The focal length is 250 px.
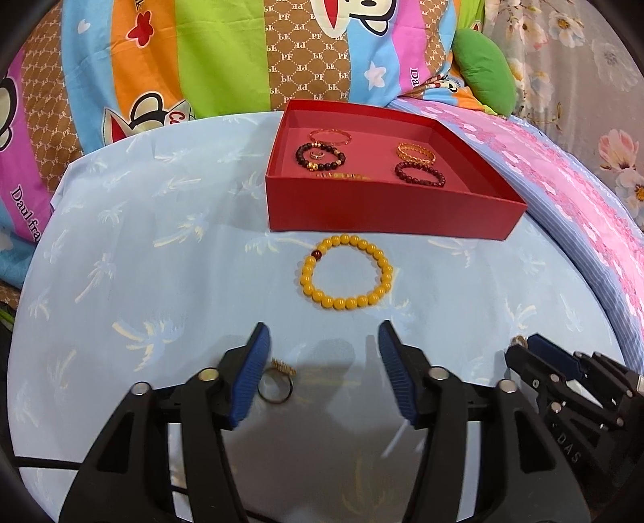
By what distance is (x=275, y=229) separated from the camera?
0.619 ft

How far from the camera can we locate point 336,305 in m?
0.15

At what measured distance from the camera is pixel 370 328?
0.473ft

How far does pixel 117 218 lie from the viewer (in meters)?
0.19

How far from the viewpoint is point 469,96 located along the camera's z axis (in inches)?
20.88

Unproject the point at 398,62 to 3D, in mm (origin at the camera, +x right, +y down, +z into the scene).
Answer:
(155, -406, 366)

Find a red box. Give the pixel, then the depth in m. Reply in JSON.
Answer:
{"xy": [387, 209], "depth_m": 0.177}

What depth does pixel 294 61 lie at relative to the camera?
29.7cm

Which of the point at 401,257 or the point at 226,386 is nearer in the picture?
the point at 226,386

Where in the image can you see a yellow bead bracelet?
(346, 272)

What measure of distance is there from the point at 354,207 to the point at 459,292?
0.10 meters

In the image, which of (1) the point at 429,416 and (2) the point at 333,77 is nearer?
(1) the point at 429,416

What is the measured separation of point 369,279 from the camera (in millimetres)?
168

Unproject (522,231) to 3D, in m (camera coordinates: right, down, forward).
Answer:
(0.246, -0.037, 0.230)

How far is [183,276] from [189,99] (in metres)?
0.31

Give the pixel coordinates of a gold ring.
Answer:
(276, 382)

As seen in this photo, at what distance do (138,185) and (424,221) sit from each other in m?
0.31

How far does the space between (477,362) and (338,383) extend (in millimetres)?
93

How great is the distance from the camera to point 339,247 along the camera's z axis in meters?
0.18

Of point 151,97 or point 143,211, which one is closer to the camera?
point 143,211
